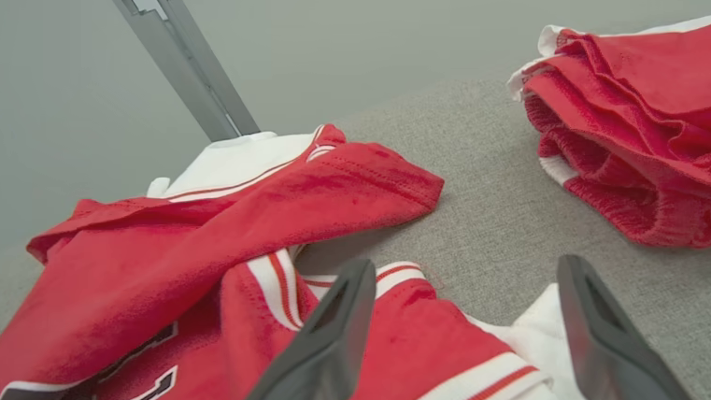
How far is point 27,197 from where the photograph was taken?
79.9 cm

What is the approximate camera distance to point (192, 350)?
0.680 feet

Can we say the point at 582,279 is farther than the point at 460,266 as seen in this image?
No

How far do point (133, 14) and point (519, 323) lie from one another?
2.224ft

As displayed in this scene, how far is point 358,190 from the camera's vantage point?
235 mm

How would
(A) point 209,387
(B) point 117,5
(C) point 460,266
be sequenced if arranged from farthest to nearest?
(B) point 117,5
(C) point 460,266
(A) point 209,387

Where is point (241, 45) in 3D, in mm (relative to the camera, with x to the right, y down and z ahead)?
(-153, -212, 698)

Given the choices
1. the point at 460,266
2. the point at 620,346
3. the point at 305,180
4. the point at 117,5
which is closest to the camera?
the point at 620,346

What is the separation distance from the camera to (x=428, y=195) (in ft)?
0.790

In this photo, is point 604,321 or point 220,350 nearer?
point 604,321

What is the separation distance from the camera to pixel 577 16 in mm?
683

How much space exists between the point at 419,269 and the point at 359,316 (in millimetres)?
110

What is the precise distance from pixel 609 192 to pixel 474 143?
0.106 metres

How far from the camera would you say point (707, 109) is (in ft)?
0.467

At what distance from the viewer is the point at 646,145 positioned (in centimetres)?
15.8

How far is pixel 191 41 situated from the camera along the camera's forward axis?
27.25 inches

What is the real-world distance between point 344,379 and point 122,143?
76.3cm

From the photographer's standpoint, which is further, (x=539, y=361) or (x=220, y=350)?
(x=220, y=350)

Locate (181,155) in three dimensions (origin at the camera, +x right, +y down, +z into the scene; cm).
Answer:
(-25.9, -6.5, 77.6)

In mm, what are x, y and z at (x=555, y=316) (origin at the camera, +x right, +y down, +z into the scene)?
(65, 38, 141)

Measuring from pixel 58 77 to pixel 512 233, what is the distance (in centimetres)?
70.1

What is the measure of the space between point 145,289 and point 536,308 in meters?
0.157

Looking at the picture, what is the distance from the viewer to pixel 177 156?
0.778 metres
